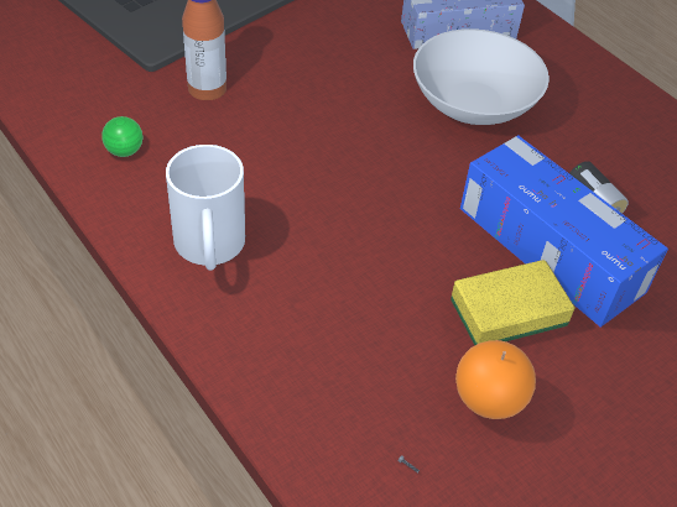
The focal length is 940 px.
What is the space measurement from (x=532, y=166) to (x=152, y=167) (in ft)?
1.303

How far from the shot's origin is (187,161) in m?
0.899

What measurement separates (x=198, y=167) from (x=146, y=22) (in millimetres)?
325

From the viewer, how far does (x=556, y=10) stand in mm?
1749

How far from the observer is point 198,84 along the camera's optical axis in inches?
41.86

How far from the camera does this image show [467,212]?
3.218 ft

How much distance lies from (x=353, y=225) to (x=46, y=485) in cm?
89.3

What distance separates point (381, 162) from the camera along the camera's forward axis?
3.374ft

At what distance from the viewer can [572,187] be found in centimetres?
92.2

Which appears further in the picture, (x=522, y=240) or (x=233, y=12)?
(x=233, y=12)

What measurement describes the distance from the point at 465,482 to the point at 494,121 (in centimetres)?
42.4

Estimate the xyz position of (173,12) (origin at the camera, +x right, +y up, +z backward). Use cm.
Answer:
(-20.4, 29.9, -116.5)

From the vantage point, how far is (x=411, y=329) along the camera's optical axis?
0.884 meters

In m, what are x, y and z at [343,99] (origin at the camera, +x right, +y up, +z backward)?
(0.006, 0.179, -1.093)

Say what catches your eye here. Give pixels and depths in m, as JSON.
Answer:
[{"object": "ball", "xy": [121, 136], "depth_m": 0.981}, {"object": "bowl", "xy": [479, 76], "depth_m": 1.126}, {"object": "bottle", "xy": [204, 41], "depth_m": 1.017}]

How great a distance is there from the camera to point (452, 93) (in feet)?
3.625
